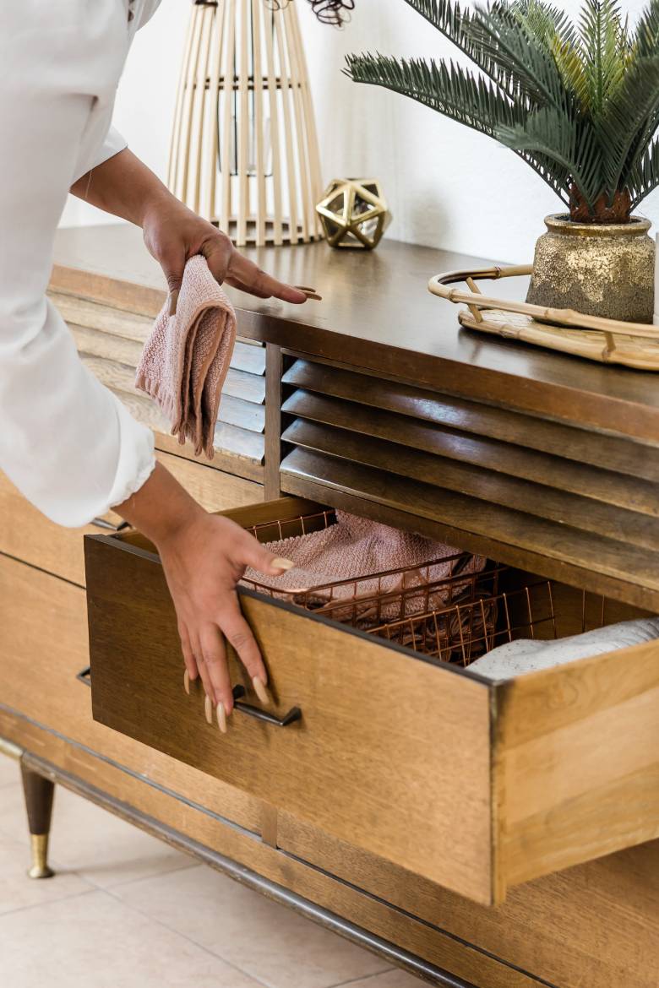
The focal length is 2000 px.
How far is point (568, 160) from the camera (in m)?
1.96
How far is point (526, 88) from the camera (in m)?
2.00
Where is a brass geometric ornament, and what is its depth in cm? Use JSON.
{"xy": [354, 214], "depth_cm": 265.3}
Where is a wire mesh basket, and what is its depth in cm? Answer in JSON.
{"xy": [380, 585], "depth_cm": 208.0}
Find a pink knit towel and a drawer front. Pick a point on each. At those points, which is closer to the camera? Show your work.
Pink knit towel: at (361, 560), depth ≈ 215.2 cm
Drawer front: at (338, 737), depth ≈ 179.0 cm
Depths: 179.0 < 215.2
Answer: drawer front
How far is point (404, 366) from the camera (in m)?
2.00
